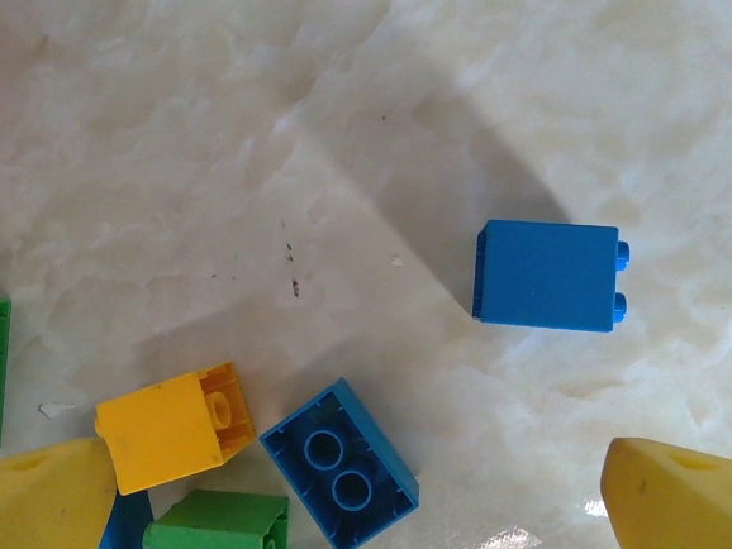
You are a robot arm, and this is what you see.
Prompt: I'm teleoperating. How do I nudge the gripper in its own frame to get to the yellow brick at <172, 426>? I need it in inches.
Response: The gripper should go 2.4 in left, 1.7 in down and 2.2 in forward.

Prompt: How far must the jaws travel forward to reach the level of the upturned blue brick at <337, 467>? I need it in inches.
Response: The upturned blue brick at <337, 467>: 2.2 in.

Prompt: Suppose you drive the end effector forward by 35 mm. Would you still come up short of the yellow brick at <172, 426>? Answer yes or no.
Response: Yes.

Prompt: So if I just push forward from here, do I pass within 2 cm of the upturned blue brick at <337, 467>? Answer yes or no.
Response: No.

